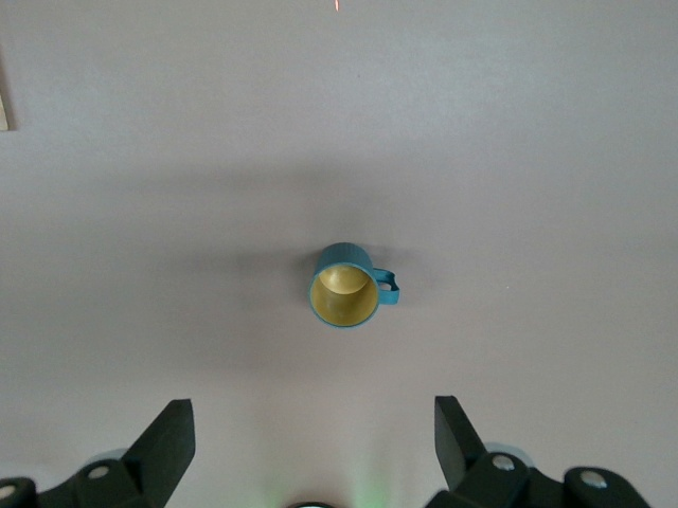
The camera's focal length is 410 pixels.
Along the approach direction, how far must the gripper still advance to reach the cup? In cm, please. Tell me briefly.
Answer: About 40.0cm.
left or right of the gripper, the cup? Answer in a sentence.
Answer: I'd say right.
